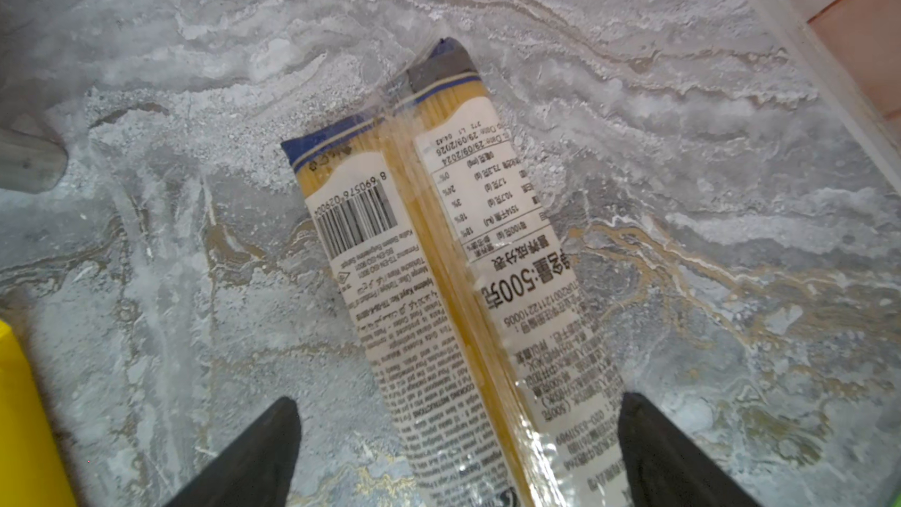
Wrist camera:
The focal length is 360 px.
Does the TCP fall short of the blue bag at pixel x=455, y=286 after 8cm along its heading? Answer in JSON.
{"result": false}

